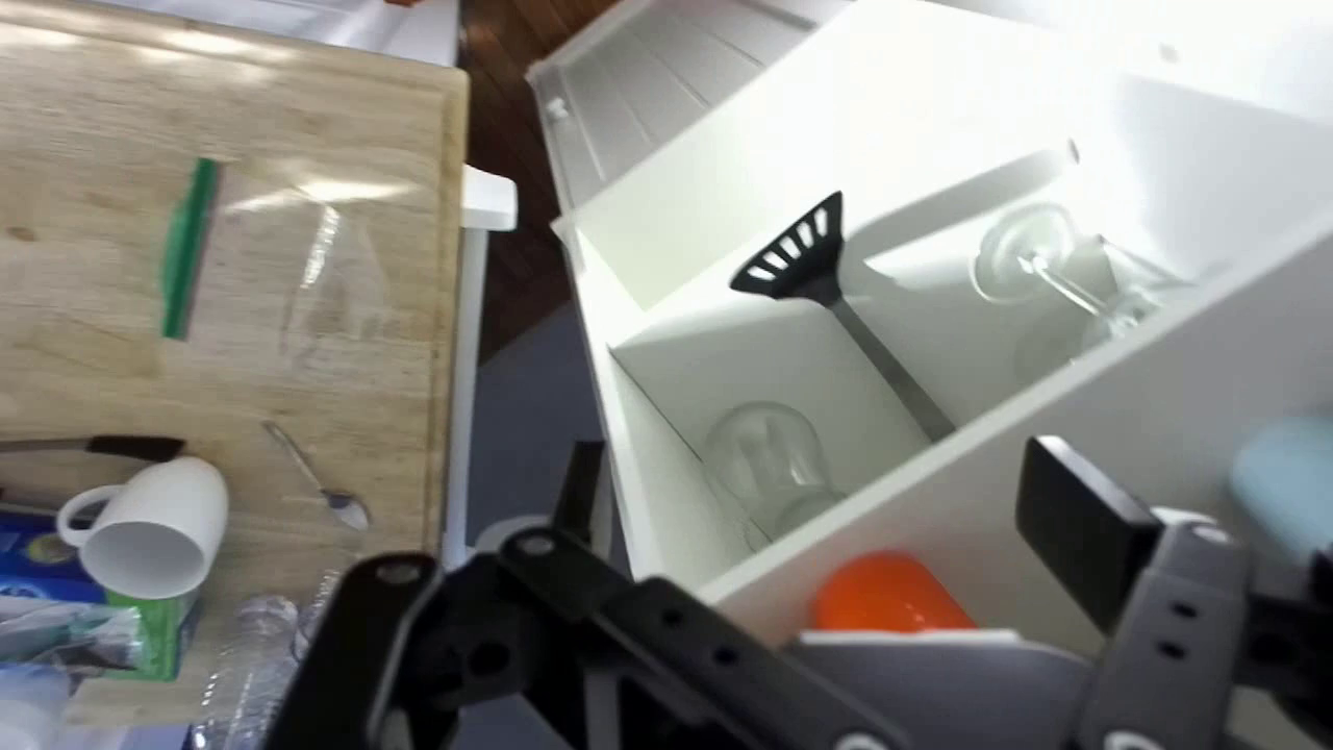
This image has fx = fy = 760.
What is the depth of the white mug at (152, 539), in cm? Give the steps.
True size ≈ 10.9 cm
Edges: (130, 479), (173, 596)
Apparent size = √((173 − 130)² + (596 − 479)²) = 125 px
Distance from the camera = focal length × true size ÷ apparent size = 760 × 10.9 ÷ 125 = 66.3 cm
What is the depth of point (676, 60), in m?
1.016
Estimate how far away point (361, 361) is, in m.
0.710
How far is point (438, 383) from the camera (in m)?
0.740
